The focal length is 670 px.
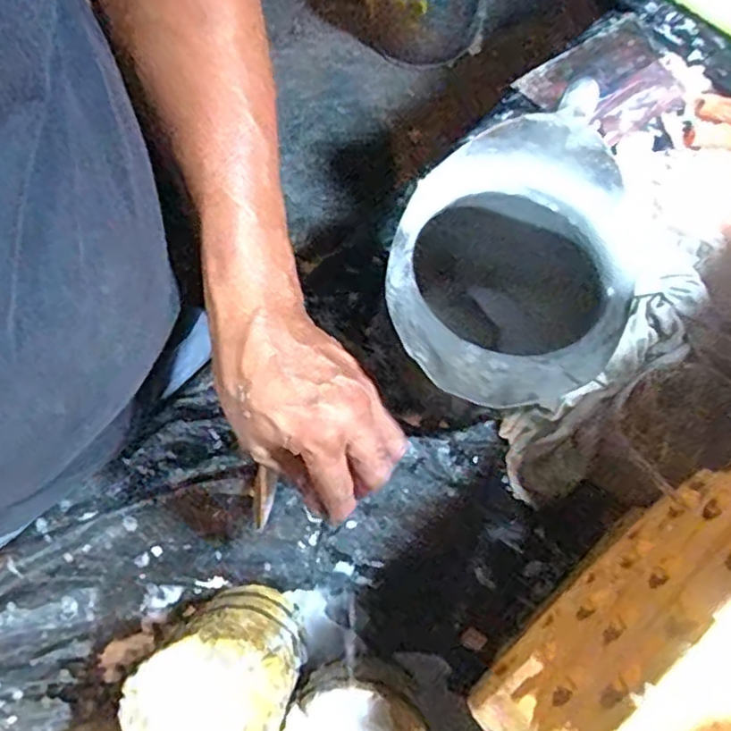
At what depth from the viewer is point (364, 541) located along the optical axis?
550 millimetres

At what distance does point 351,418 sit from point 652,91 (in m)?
0.461

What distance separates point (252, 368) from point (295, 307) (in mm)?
48

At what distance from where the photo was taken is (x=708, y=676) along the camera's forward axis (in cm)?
24.5

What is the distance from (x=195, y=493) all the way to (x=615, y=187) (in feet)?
1.293

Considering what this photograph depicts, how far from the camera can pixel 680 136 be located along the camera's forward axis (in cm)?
62.7

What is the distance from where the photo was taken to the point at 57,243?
0.853 feet

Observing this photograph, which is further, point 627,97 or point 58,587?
point 627,97

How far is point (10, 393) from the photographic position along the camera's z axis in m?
0.271

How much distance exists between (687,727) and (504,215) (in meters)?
0.359

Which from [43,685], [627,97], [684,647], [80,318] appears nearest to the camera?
[684,647]

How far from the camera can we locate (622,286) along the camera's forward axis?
1.335ft

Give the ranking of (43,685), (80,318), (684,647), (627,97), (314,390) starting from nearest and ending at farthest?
(684,647) → (80,318) → (314,390) → (43,685) → (627,97)

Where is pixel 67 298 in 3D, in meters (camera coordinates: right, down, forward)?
(-0.122, -0.028, 0.274)

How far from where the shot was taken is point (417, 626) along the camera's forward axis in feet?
1.742

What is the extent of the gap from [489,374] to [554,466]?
0.172m

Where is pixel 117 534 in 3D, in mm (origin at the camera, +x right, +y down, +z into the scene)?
(-203, 139, 549)

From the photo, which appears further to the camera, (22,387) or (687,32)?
(687,32)

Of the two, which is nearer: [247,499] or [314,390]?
[314,390]

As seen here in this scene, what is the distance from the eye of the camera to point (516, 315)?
57.6cm

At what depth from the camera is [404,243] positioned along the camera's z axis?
1.337ft

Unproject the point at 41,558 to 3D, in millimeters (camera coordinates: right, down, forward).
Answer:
(-261, 155, 539)

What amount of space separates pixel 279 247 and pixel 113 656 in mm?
358
